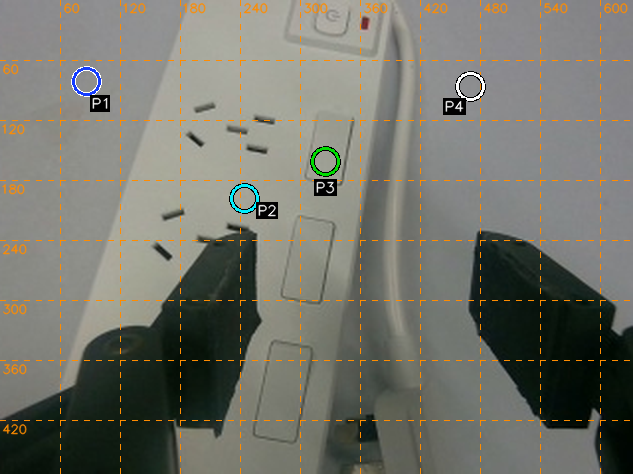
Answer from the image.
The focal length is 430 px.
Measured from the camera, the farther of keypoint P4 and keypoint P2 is keypoint P4.
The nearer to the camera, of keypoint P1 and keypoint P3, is keypoint P3.
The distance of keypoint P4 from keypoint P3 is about 91 mm.
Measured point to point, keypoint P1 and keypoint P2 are 103 mm apart.
